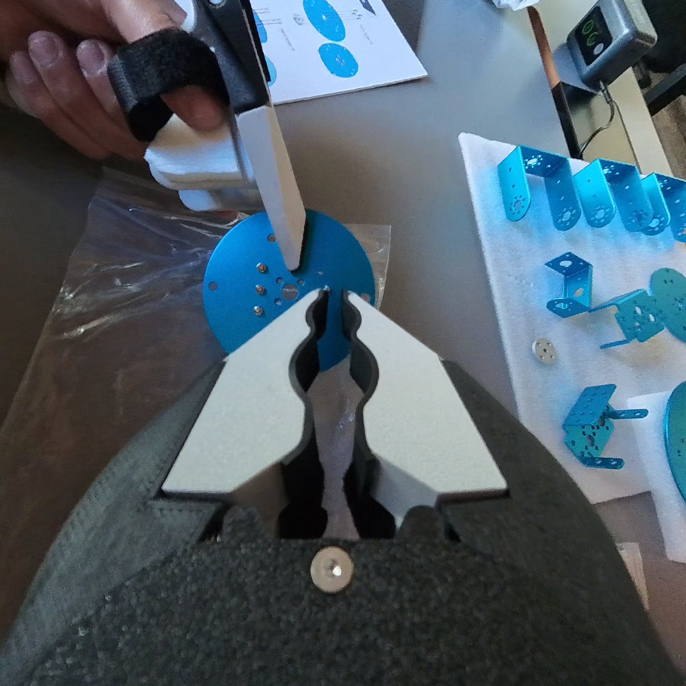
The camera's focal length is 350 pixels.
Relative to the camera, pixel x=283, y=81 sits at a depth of 25.8 cm.
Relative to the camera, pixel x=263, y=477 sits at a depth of 6.7 cm.
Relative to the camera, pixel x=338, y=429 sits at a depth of 20.7 cm.
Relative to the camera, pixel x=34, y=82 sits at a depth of 14.6 cm.
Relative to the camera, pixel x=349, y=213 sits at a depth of 24.9 cm.
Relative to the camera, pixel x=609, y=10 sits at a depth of 37.5 cm.
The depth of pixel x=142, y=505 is 6.2 cm.
